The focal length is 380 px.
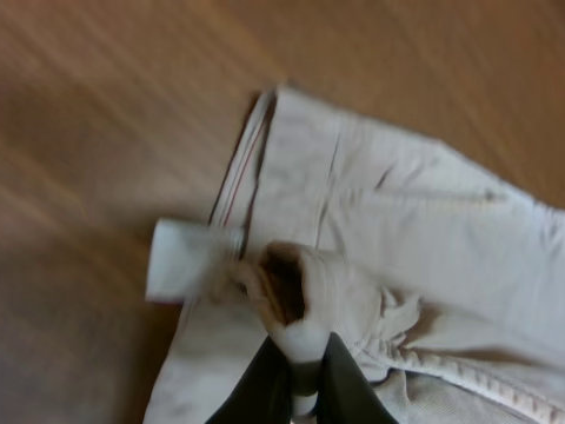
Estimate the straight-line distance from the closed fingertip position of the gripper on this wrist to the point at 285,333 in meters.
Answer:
0.016

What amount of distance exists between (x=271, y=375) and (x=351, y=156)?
0.600 feet

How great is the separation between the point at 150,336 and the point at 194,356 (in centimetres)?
2.4

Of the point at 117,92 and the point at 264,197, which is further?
the point at 264,197

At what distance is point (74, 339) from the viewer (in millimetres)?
177

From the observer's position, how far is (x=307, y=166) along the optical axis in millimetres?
223

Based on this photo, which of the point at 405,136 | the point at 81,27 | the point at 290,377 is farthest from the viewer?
the point at 405,136

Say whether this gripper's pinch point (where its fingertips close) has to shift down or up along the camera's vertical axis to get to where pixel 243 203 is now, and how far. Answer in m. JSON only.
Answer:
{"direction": "up", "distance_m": 0.039}

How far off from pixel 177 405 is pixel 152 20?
0.188m

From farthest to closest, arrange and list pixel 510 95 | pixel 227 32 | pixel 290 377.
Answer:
pixel 510 95
pixel 227 32
pixel 290 377

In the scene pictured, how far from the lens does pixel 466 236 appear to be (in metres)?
0.270

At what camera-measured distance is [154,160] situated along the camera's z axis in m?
0.191

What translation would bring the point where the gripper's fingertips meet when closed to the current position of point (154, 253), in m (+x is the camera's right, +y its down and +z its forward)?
(-0.067, -0.014, 0.096)

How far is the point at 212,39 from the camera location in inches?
7.95

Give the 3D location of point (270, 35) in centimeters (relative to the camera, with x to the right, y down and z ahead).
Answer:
(-0.7, -9.8, 21.4)

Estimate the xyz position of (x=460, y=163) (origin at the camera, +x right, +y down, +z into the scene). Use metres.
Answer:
(0.130, -0.036, 0.270)

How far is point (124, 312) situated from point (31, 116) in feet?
0.316

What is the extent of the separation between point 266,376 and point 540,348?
1.055 feet

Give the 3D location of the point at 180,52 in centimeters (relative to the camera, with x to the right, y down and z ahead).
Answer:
(-5.1, -8.0, 19.6)

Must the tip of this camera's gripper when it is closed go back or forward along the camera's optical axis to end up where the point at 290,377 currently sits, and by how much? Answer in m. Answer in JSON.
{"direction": "back", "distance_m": 0.018}

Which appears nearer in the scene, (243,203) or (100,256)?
(100,256)

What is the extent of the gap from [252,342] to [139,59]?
0.150 m

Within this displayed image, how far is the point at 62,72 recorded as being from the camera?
0.577ft

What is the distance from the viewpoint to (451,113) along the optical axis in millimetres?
268

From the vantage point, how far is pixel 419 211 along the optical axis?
25.4cm

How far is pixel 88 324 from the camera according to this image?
179mm

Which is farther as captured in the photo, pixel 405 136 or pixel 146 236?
pixel 405 136
